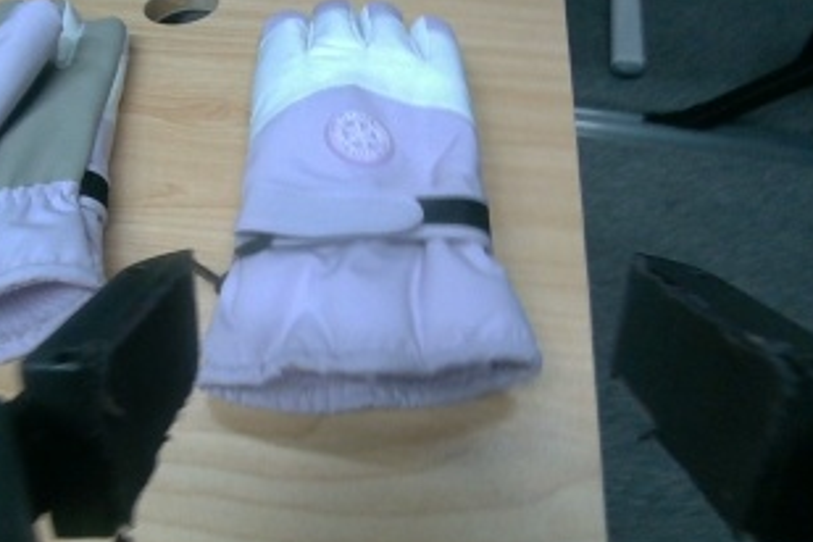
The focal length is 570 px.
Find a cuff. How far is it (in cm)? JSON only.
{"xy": [372, 369], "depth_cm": 18.0}
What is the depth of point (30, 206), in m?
0.228
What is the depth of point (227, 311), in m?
0.200
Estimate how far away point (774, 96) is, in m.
1.051
